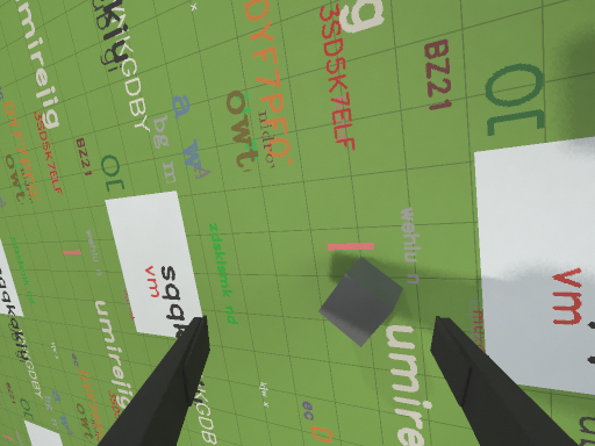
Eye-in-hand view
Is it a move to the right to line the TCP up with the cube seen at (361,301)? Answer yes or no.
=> yes
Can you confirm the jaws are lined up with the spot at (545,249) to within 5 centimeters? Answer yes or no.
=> no
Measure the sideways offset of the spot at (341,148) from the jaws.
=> right: 1.4 centimeters
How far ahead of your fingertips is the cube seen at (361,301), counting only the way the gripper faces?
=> 3.3 centimeters
